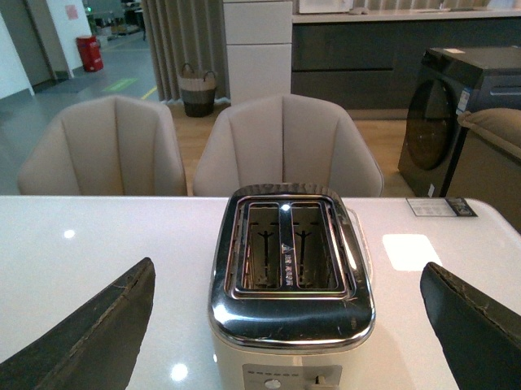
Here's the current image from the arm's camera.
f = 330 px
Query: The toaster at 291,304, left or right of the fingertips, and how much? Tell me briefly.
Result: Should be 0.019 m right.
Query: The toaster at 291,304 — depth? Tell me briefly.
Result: 0.285 m from the camera.
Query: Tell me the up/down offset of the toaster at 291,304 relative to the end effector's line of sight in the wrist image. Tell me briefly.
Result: 0.154 m down.
